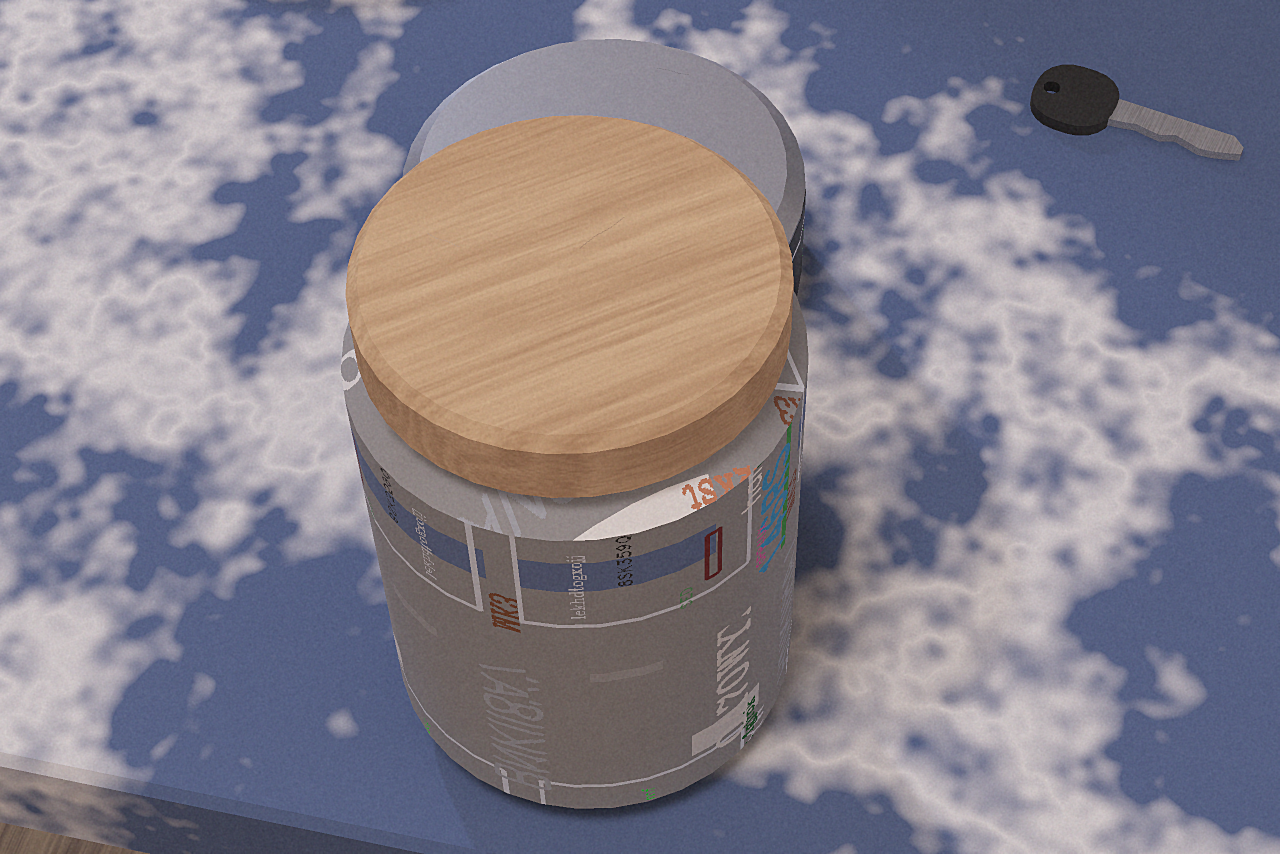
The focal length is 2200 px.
Input: distance from camera to the jar located at (x=581, y=452)? Report lengths in m.
Output: Approx. 0.319 m
Input: distance from camera to the spot at (x=478, y=451)? Report lengths in m.
Output: Approx. 0.323 m
Input: What's the z-distance of the key located at (x=1102, y=107) from the camera? Report lengths in m.
Output: Approx. 0.511 m
Input: Looking from the camera, how much further away is the spot at (x=686, y=65) than the spot at (x=556, y=670)? Report lengths in m.
Output: Approx. 0.114 m
Input: Give me the range from the camera to the spot at (x=812, y=513). Report lengths in m.
Output: Approx. 0.447 m
Input: In terms of depth, which comes first from the camera: the spot at (x=279, y=113) or the spot at (x=455, y=156)?
Output: The spot at (x=455, y=156)
Input: What's the distance to the spot at (x=1263, y=428) from the camera position? Report lengths in m.
Output: Approx. 0.457 m
